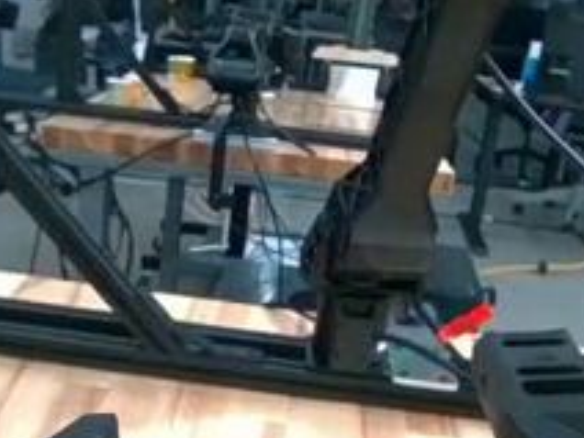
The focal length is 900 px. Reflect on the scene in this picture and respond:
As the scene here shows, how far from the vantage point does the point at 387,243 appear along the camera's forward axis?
0.621 meters

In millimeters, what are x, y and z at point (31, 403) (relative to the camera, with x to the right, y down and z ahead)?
(-187, 132, 617)

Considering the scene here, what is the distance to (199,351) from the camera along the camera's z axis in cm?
69.6

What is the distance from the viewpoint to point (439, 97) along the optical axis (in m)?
0.554

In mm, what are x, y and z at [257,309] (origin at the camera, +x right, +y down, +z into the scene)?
(-34, 88, 846)

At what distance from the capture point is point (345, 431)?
24.99 inches

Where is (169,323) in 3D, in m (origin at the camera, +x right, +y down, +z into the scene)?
(-0.097, 0.083, 0.693)

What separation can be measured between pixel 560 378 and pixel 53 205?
471 mm

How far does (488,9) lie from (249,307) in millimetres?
421

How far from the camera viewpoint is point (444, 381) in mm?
693

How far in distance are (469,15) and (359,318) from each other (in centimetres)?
24.3

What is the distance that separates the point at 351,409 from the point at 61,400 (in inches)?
8.57

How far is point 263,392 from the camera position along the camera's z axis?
68.0cm

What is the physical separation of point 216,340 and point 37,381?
150 mm

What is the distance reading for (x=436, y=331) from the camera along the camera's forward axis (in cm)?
73.9

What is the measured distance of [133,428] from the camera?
0.599 metres

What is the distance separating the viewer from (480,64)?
544 mm
